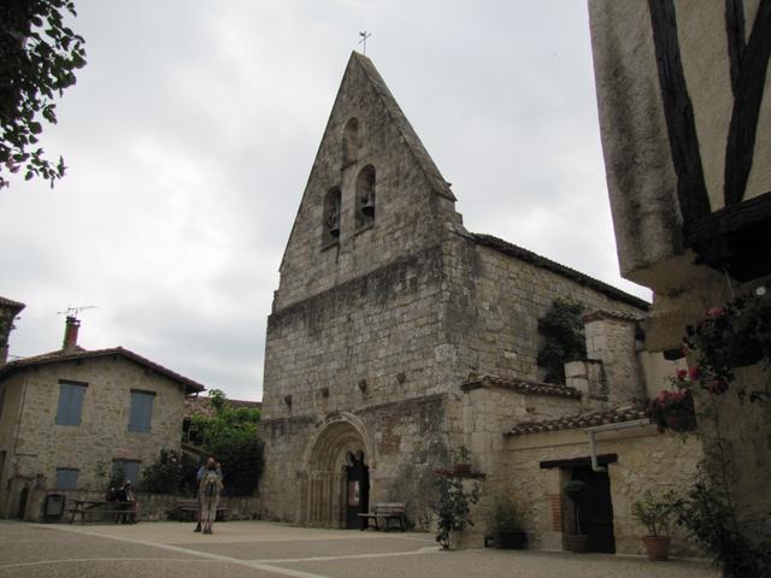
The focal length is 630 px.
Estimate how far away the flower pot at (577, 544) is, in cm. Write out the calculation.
Edges: (564, 543), (588, 543)
Actual span ≈ 32.7 cm
Span in the image = 588 − 564 = 24 px
Distance from the camera = focal length × actual span / span in the image = 630 × 32.7 / 24 = 858.4 cm
